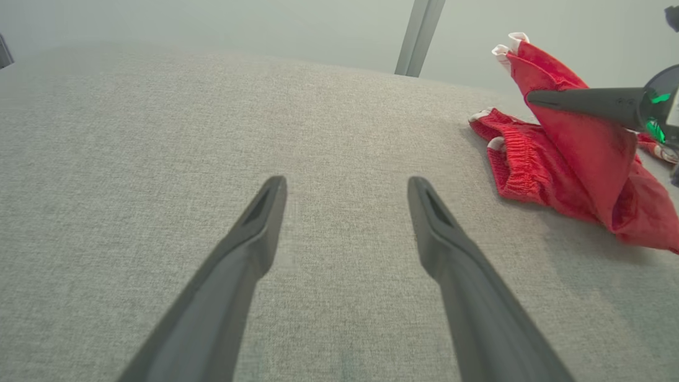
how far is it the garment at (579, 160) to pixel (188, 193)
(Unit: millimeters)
300 millimeters.

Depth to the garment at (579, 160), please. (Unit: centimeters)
24.0 centimeters.

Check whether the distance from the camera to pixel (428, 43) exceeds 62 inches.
No.

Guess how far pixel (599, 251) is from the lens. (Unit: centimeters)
23.8 centimeters.

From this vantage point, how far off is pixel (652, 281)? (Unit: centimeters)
22.7 centimeters.

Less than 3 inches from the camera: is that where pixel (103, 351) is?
No.

